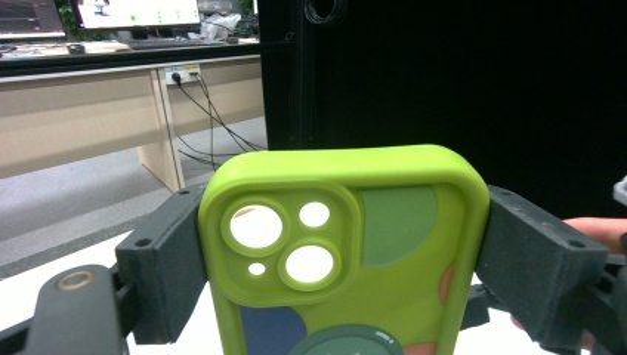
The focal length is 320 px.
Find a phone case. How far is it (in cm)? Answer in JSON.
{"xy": [340, 230], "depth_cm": 8.3}
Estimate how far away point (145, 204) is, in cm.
170.6
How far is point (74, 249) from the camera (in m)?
1.392
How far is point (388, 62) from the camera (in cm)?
116.8
